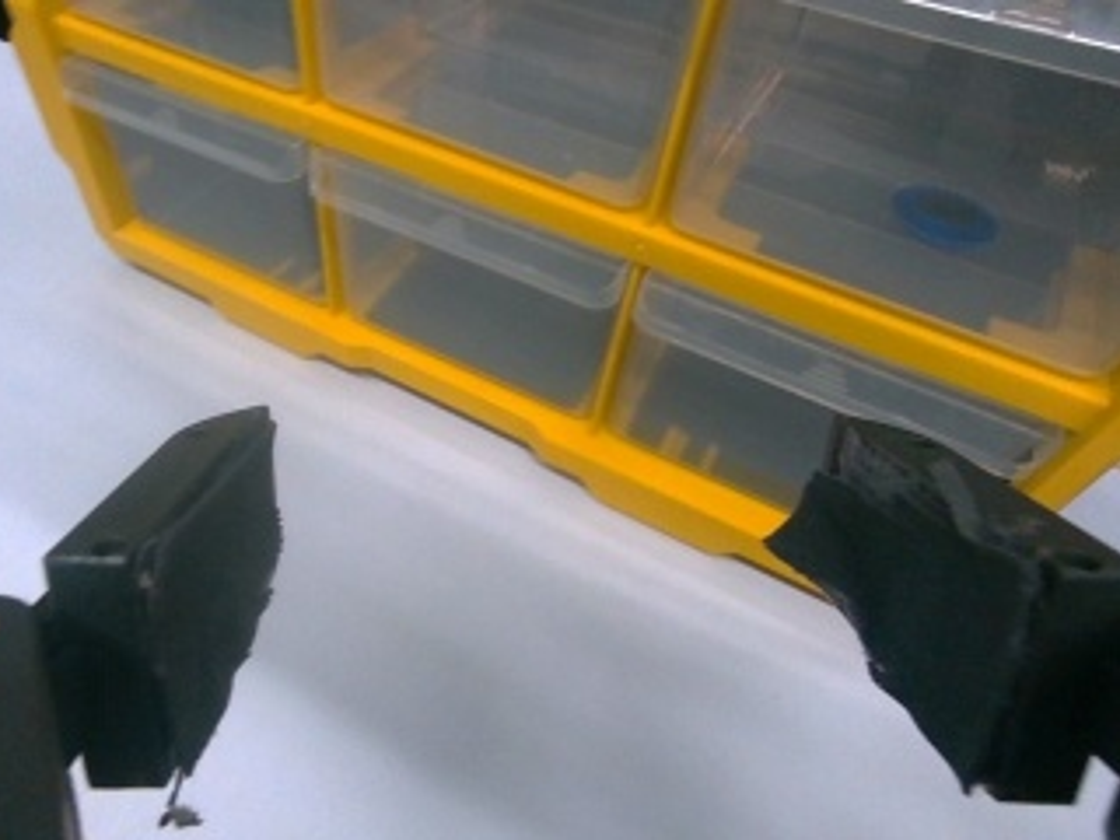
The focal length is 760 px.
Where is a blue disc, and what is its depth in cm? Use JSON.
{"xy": [939, 215], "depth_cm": 17.8}
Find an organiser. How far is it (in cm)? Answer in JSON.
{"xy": [481, 288], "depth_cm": 27.4}
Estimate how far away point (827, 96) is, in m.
0.173
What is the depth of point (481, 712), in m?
0.247
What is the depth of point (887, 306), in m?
0.198
